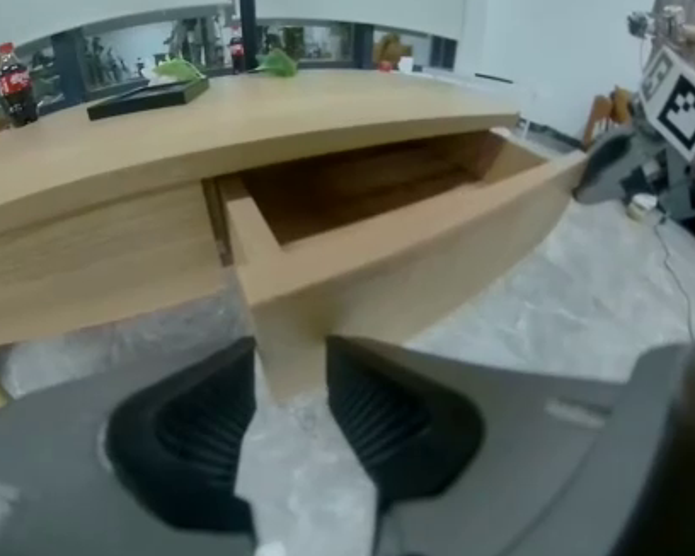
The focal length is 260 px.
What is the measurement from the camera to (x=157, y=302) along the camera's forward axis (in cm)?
16.1

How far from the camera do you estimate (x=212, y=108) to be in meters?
0.153

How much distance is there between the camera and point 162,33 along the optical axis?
60.4 centimetres

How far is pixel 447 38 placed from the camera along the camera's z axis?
1.355 m

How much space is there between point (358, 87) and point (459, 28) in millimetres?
2040

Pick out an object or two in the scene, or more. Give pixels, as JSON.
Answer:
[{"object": "dark-filled bottle", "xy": [14, 84]}]

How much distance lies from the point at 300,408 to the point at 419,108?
0.454 meters

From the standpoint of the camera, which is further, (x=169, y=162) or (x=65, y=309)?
(x=65, y=309)

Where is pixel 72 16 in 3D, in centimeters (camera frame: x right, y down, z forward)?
(-99.9, -94.8, 26.3)

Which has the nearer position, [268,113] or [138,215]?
[138,215]

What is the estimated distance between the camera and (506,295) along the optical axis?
661 mm

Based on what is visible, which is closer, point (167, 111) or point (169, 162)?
point (169, 162)

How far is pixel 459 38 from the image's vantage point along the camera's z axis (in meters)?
1.379

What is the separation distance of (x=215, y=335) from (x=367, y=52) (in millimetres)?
1619

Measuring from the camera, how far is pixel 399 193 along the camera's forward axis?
0.893ft

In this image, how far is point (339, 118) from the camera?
0.137m

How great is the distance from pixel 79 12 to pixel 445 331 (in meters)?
1.628

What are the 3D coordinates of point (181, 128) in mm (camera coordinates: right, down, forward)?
(-97, -87, 113)
